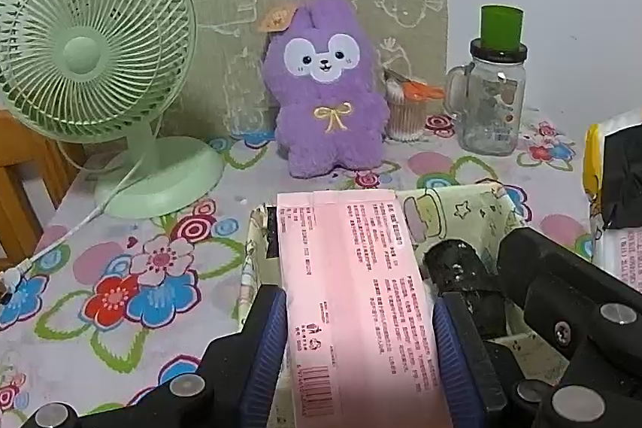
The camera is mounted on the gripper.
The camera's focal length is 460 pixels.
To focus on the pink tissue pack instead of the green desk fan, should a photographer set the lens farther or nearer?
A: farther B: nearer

B

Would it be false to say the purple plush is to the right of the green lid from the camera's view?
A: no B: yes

B

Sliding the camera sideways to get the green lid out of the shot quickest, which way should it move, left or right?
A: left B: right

A

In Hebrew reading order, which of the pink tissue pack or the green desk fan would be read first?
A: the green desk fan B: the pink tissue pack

B

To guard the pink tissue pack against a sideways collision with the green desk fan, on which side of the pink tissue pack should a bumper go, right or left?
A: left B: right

A

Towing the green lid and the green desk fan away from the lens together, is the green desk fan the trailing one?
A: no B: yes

B

